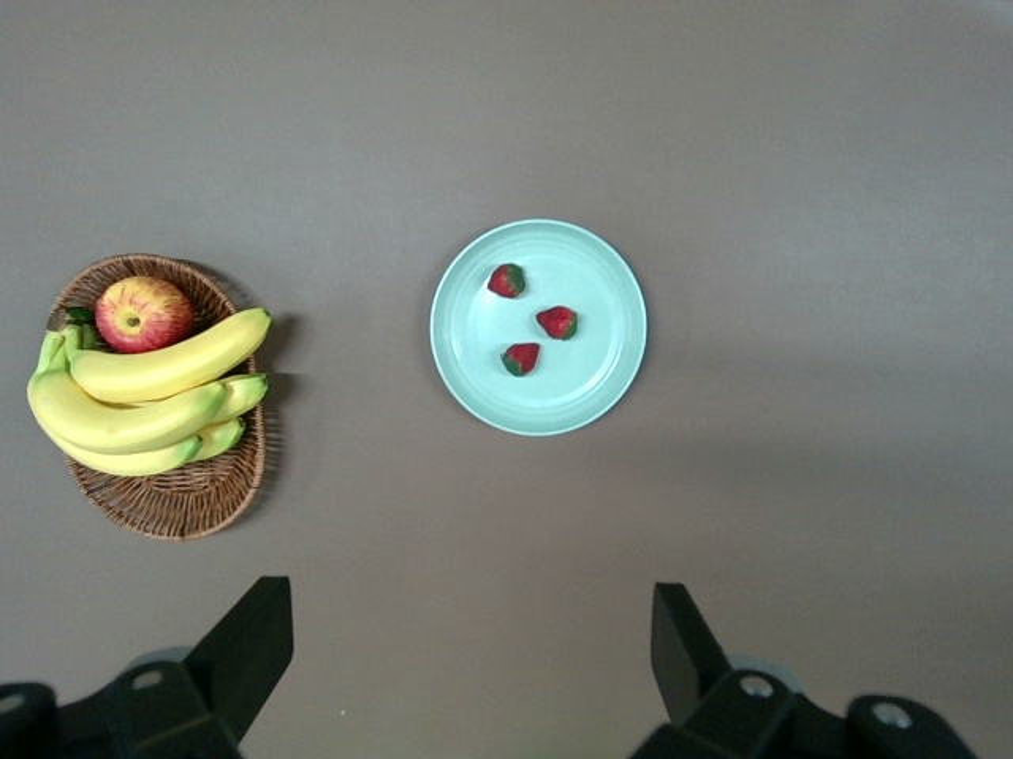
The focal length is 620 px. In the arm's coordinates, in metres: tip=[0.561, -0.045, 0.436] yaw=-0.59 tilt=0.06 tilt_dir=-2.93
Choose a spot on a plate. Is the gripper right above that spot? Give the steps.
Plate: pixel (581, 375)
Going straight down, the gripper lands at: (518, 393)
Error right in the picture ≈ 0.060 m
Error up in the picture ≈ 0.016 m
Picture right, in the arm's axes = (cos(yaw), sin(yaw)) = (cos(-0.59), sin(-0.59)) = (0.831, -0.556)
Picture up, in the arm's axes = (-sin(yaw), cos(yaw)) = (0.556, 0.831)
Move = error right × picture right + error up × picture up = 0.060 × (0.831, -0.556) + 0.016 × (0.556, 0.831) = (0.059, -0.020) m
Goal = tip + move = (0.561, -0.045) + (0.059, -0.020) = (0.620, -0.065) m
Length of the move = √(0.059² + (-0.020)²) = 0.062 m
Lined up (within 0.02 m)? 0.062 ≥ 0.02, so no
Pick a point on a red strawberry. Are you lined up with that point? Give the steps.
Red strawberry: pixel (508, 277)
Going straight down, the gripper lands at: (518, 393)
Error right in the picture ≈ -0.006 m
Error up in the picture ≈ 0.109 m
Picture right, in the arm's axes = (cos(yaw), sin(yaw)) = (cos(-0.59), sin(-0.59)) = (0.831, -0.556)
Picture up, in the arm's axes = (-sin(yaw), cos(yaw)) = (0.556, 0.831)
Move = error right × picture right + error up × picture up = -0.006 × (0.831, -0.556) + 0.109 × (0.556, 0.831) = (0.056, 0.094) m
Goal = tip + move = (0.561, -0.045) + (0.056, 0.094) = (0.617, 0.049) m
Length of the move = √(0.056² + 0.094²) = 0.109 m
Lined up (within 0.02 m)? 0.109 ≥ 0.02, so no
